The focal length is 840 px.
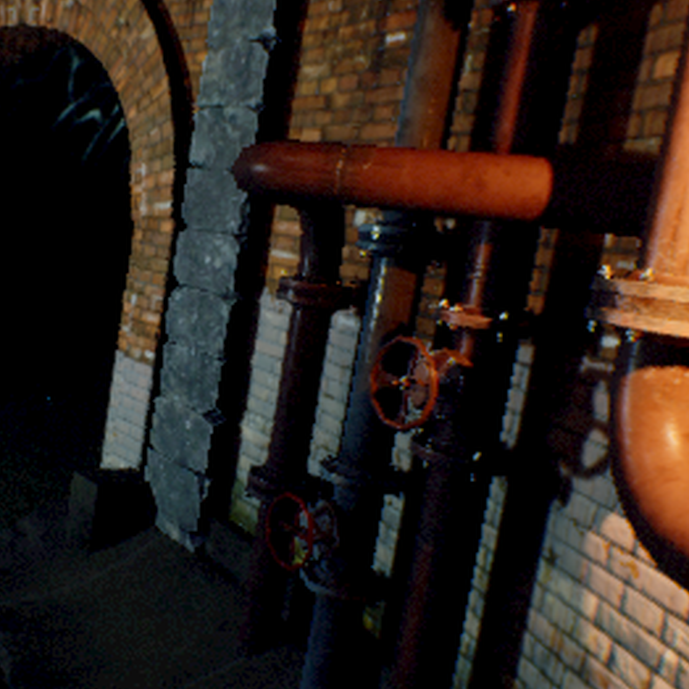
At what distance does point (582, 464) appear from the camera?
310 cm

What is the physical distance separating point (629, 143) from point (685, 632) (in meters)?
1.53

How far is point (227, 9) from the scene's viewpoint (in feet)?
17.2

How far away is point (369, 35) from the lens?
4.57 meters

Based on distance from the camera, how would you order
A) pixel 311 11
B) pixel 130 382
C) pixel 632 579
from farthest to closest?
pixel 130 382, pixel 311 11, pixel 632 579

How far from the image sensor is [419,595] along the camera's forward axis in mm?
3295

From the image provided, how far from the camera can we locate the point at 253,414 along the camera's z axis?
17.0 ft

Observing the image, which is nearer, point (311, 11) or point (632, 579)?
point (632, 579)

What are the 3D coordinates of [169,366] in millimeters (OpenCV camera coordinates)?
(-1199, 147, 5535)

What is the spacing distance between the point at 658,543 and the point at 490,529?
149 cm

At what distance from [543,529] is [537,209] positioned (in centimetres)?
118

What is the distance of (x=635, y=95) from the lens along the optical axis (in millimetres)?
3076

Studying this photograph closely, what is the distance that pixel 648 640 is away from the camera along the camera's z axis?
108 inches

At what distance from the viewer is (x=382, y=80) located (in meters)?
4.46

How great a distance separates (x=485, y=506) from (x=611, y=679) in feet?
2.25

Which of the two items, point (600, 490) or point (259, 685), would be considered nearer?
point (600, 490)

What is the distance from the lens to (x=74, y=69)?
373 inches

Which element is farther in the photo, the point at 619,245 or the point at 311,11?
the point at 311,11

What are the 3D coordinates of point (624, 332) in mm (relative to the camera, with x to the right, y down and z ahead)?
(643, -34, 2251)

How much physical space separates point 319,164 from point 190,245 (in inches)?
101

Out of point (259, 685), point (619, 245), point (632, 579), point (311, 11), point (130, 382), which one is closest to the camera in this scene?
point (632, 579)

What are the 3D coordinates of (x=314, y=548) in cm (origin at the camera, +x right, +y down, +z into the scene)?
(-17, 90, 383)

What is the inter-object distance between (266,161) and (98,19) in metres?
4.10
